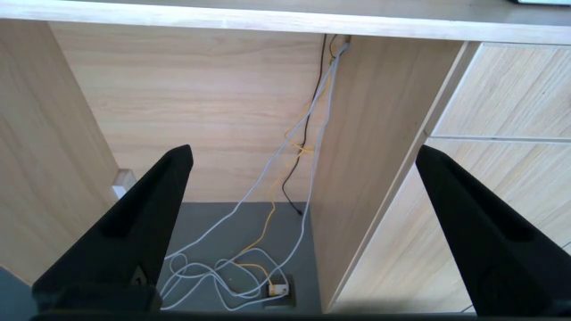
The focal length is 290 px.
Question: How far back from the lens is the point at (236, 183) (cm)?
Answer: Approximately 116.6 centimeters.

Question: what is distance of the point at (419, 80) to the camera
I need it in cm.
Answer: Approximately 40.3 centimeters.

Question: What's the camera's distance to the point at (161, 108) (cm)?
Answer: Approximately 90.6 centimeters.

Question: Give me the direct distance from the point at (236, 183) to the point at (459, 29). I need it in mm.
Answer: Approximately 971 millimeters.

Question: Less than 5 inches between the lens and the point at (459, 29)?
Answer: No.

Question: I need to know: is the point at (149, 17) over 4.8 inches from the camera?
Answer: Yes.

